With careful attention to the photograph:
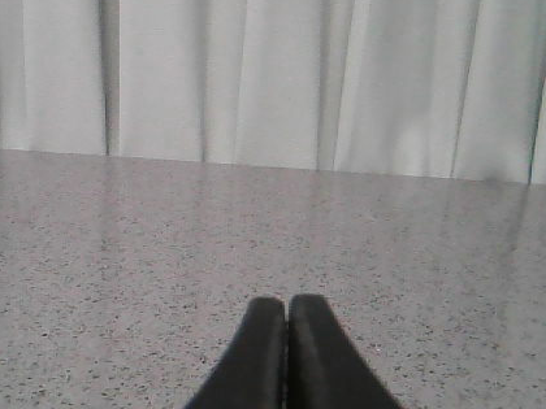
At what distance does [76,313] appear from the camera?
0.39 m

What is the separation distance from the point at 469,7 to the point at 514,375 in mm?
472

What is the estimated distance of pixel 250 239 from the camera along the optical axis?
0.53 meters

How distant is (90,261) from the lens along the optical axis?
0.47 meters

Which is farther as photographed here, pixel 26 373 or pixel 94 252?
pixel 94 252

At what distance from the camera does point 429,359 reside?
0.37 m

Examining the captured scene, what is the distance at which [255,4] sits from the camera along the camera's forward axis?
686 millimetres

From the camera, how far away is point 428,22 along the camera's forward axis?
72.2 centimetres

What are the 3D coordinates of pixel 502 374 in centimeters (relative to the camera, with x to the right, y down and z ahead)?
(12.6, 9.3, 36.5)

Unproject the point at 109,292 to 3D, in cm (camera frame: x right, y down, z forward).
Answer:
(-10.7, 5.8, 42.0)

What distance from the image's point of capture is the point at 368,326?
40.4 cm

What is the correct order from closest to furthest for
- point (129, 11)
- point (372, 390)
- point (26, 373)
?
point (372, 390) → point (26, 373) → point (129, 11)

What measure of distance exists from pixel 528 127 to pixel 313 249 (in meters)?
0.37

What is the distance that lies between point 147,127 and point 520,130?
16.93 inches

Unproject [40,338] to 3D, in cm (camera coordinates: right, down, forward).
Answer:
(-13.1, 7.5, 36.3)

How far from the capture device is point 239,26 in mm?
712

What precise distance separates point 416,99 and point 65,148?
41.2cm

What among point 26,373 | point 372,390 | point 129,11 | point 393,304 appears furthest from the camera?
point 129,11

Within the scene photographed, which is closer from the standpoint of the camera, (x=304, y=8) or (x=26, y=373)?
(x=26, y=373)

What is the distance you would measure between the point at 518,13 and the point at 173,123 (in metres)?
0.40

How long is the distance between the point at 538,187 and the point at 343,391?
719 millimetres

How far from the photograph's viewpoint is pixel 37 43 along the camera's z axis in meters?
0.70

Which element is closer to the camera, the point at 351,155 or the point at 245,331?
the point at 245,331
